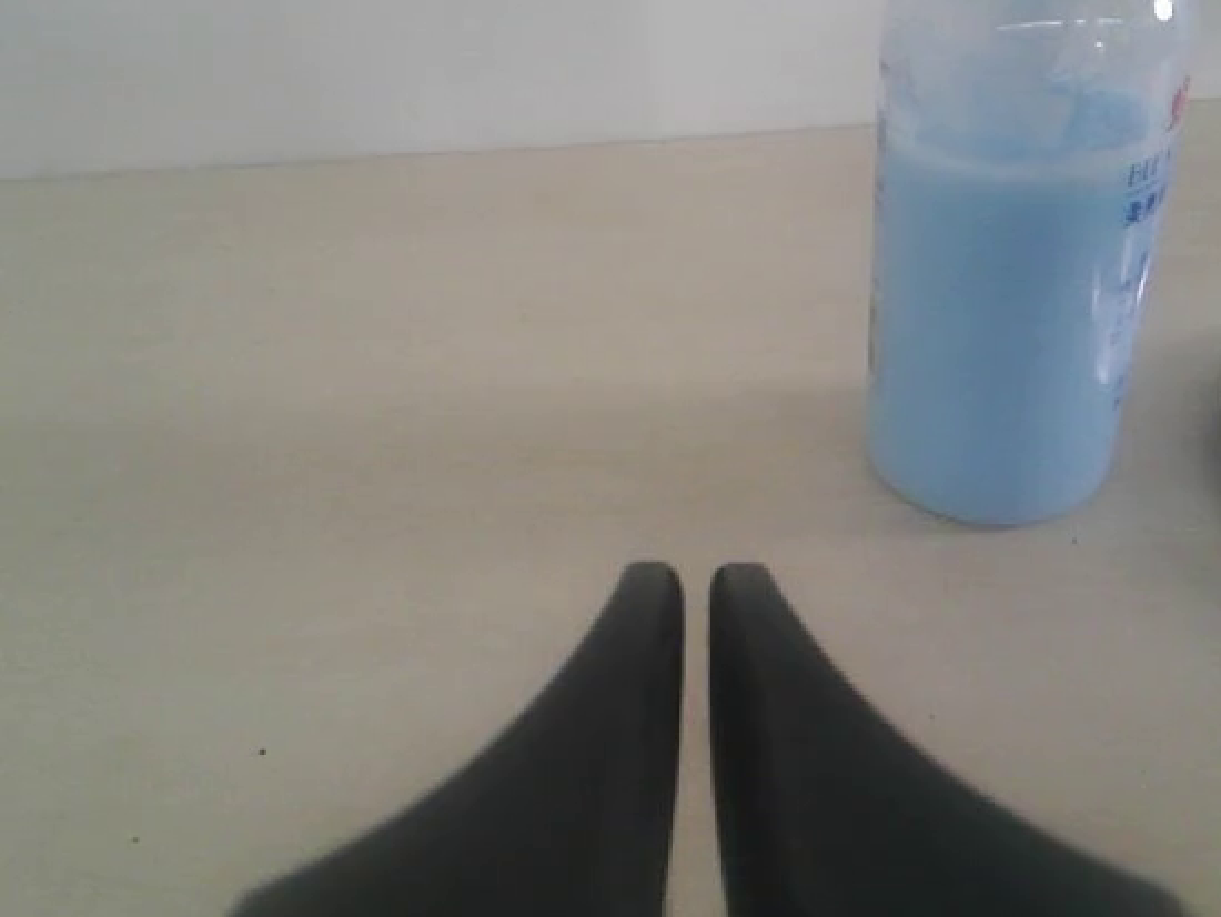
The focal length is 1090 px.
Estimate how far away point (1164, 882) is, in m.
0.263
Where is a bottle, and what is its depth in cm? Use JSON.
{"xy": [1020, 240], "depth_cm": 29.7}
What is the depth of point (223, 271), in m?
0.567
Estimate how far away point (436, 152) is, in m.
0.669
